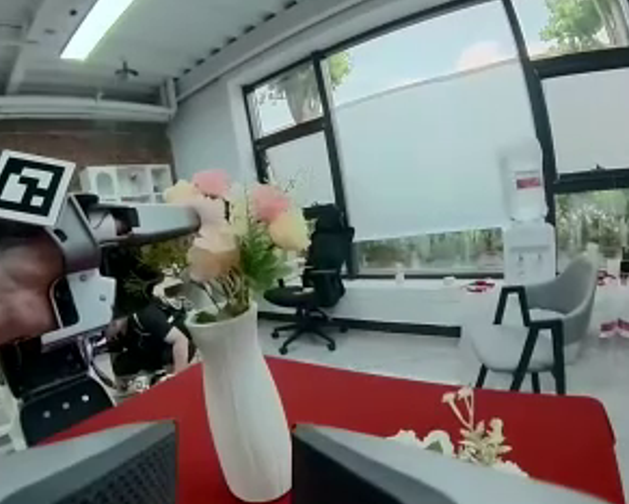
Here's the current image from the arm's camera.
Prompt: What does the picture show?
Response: A white vase of pink and cream flowers stands on a red table in front of a gripper, with chairs, a water dispenser and large windows behind.

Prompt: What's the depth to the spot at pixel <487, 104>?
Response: 2.38m

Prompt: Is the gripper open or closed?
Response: The gripper is open, with a gap between its two jaws.

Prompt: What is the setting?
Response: It is a bright indoor room with large windows, chairs and a red-covered table.

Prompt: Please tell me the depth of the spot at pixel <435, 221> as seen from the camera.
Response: 2.80m

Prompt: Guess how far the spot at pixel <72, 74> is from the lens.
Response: 2.43m

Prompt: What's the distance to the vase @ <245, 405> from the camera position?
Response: 0.31m

